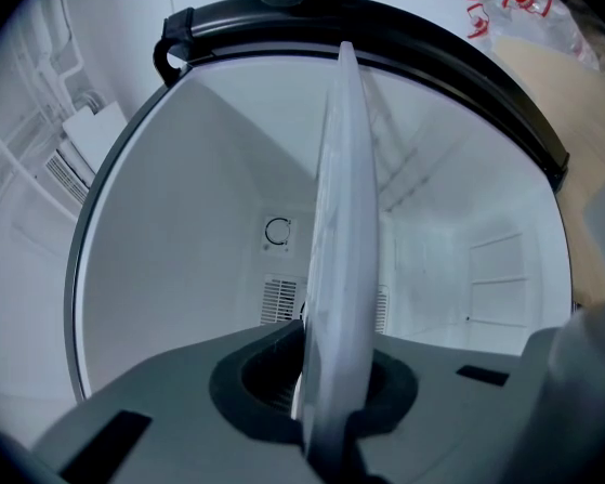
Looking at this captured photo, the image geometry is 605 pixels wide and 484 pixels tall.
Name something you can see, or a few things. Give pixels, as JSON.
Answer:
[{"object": "shelf", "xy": [338, 236]}]

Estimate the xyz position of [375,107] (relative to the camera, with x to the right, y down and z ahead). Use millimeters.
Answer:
(58, -110, 104)

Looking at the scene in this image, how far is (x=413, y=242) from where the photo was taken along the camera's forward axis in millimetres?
238

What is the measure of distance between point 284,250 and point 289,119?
0.169 meters

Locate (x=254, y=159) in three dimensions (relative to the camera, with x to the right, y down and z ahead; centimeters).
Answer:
(-5.4, -9.2, 16.8)

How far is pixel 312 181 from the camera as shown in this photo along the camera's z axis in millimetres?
199

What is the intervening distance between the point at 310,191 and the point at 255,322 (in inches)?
7.96

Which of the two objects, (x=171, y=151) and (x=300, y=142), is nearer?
(x=171, y=151)

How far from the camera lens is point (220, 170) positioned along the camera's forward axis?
0.142 metres

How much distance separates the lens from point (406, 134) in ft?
0.377

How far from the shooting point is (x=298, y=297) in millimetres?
235

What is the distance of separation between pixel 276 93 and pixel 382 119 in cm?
8.7

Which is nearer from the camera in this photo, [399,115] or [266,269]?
[399,115]

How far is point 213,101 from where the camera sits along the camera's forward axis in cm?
9.9

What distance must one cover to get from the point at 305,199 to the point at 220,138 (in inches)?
5.55

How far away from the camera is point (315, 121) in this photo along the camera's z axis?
0.394 ft

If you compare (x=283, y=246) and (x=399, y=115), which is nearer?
(x=399, y=115)

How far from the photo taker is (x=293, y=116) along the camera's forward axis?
0.116 meters
